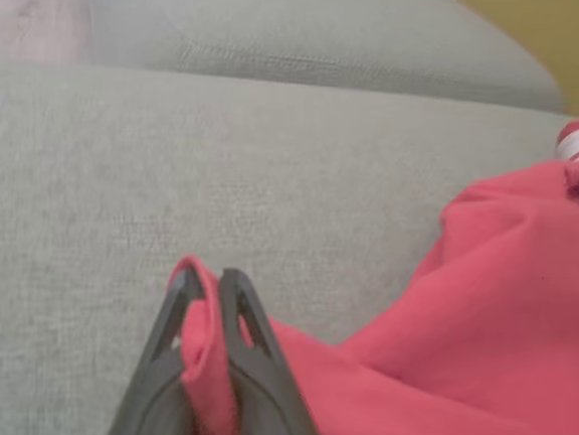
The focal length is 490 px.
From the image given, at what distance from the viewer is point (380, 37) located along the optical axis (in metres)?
0.575

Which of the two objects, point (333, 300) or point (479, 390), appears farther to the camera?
point (333, 300)

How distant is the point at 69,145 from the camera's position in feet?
0.671

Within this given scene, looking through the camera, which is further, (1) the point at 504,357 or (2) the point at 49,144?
(2) the point at 49,144

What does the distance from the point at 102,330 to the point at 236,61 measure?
15.56 inches

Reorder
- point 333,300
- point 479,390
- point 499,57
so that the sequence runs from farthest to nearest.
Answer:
point 499,57
point 333,300
point 479,390

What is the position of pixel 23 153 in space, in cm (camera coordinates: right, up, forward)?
(-10.9, 2.7, 19.1)

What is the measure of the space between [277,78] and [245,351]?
46.0 cm

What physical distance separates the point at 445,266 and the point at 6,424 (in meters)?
0.129

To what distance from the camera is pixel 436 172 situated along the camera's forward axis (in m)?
0.277

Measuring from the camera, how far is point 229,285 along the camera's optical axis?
0.099 metres

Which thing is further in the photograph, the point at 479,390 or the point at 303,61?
the point at 303,61

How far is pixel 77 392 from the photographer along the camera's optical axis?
0.121m

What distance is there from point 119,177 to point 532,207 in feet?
0.488

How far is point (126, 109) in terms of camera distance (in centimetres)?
24.6

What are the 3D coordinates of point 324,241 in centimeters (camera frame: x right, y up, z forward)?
(1.3, -1.0, 19.9)

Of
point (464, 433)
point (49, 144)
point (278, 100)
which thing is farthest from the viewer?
point (278, 100)

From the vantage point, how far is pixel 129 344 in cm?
13.7

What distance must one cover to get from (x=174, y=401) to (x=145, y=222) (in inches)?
4.65

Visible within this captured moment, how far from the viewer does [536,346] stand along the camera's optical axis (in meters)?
0.153

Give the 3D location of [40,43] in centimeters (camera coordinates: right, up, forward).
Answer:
(-57.6, 40.7, 109.1)

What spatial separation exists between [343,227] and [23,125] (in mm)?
148

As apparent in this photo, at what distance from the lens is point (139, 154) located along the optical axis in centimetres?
21.4
